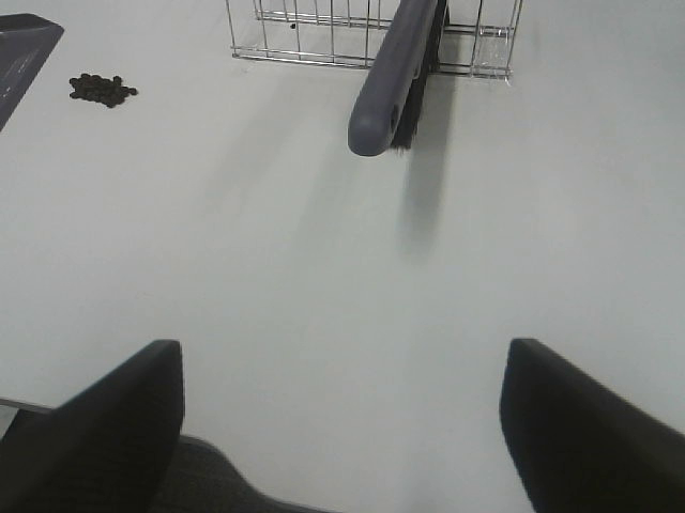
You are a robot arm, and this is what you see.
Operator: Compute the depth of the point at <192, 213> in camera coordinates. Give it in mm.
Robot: Roughly 445 millimeters from the viewpoint.
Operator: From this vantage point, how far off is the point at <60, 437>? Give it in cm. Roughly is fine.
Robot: That's 8 centimeters.
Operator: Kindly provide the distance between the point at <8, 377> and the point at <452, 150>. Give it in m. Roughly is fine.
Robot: Roughly 0.39 meters.
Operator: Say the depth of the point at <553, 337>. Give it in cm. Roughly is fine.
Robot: Maybe 37 centimeters.
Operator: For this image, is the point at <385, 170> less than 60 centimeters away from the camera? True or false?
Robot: True.
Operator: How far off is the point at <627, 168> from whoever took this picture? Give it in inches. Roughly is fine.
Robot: 18 inches, roughly.
